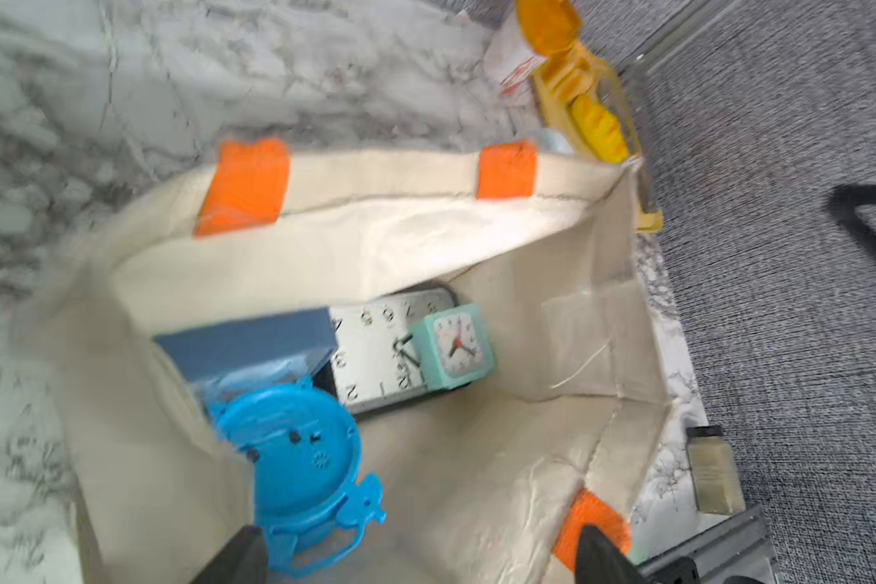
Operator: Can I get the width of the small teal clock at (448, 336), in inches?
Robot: 2.6 inches.
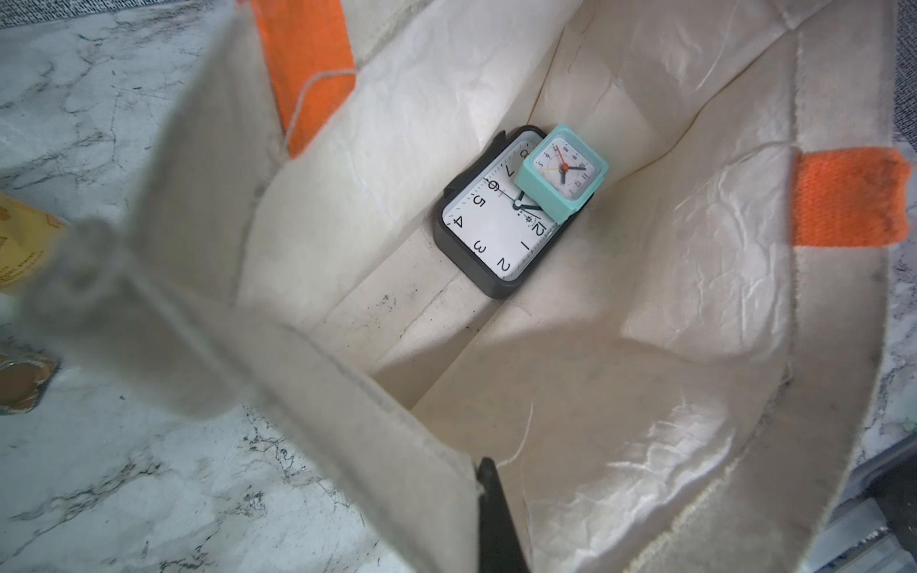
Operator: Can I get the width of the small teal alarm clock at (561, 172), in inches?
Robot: 2.4 inches.
